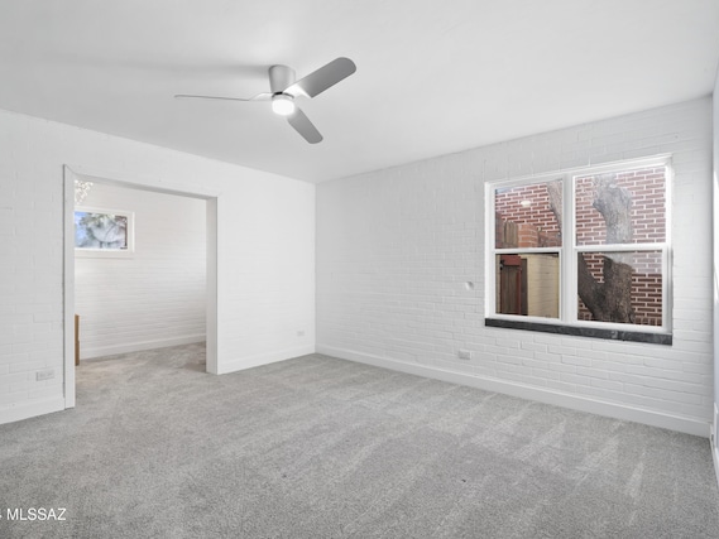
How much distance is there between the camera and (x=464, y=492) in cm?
220

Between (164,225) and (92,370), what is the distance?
2566 millimetres

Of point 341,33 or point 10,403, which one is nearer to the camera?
point 341,33

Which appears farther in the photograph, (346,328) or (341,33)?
(346,328)

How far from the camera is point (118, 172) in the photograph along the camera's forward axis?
152 inches

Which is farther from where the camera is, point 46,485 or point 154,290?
point 154,290

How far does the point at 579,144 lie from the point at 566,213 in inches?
25.5

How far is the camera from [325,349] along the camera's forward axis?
575 centimetres

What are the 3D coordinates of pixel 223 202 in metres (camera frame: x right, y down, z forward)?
(-1.72, -0.84, 4.77)

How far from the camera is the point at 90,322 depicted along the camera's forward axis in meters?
5.54

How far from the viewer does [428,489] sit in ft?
7.32

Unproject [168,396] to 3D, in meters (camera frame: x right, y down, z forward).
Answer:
(-1.92, 1.29, 3.82)

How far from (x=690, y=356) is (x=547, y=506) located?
191 centimetres

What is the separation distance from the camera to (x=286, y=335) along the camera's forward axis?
5510mm

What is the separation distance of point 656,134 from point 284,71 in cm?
302

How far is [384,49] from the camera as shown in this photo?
2320 mm

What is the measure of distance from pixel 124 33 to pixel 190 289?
5153mm

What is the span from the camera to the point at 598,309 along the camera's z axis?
3.52 meters

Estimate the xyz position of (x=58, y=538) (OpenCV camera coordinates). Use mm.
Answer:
(-1441, 1289, 1816)

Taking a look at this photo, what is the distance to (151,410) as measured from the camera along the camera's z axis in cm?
345

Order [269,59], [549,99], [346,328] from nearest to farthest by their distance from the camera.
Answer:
1. [269,59]
2. [549,99]
3. [346,328]

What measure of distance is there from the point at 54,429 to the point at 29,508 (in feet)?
3.92

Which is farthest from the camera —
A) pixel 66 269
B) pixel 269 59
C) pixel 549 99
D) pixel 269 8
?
pixel 66 269
